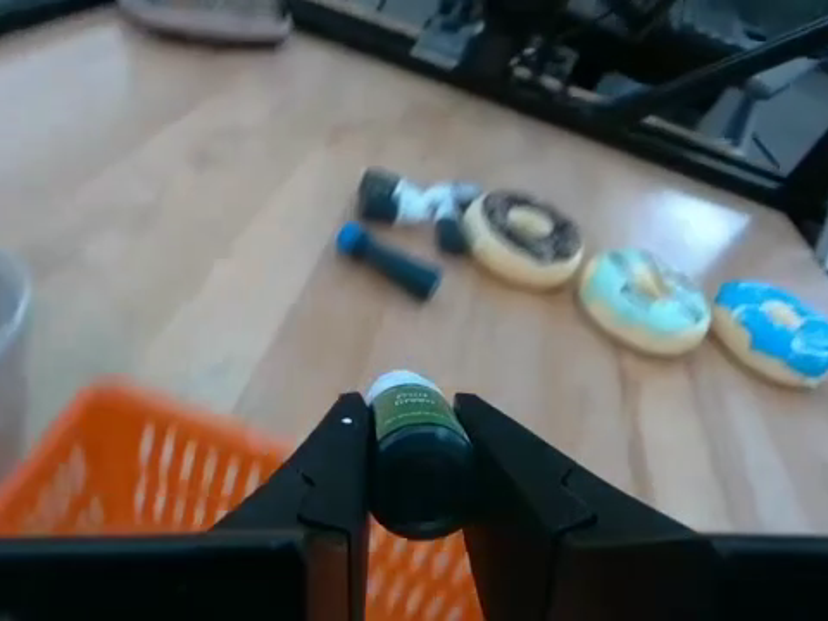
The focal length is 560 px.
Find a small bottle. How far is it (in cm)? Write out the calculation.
Position in the image: (416, 452)
Opposite edges: (375, 456), (473, 450)
Span in the image = sqrt((473 - 375)**2 + (456 - 450)**2) = 98 px
Actual span ~ 1.5 cm
Depth = focal length * actual span / span in the image = 560 * 1.5 / 98 = 8.6 cm
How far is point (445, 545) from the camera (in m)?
0.17
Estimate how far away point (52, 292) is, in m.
0.26
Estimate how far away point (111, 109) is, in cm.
38.9
